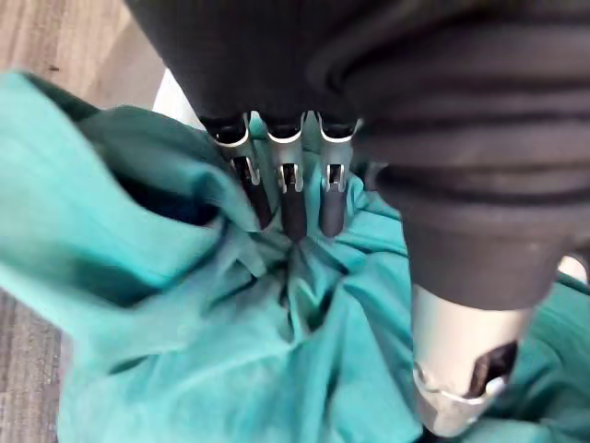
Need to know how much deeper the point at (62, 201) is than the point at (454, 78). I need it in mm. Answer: 22
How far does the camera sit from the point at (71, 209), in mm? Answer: 62
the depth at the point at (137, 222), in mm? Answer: 64
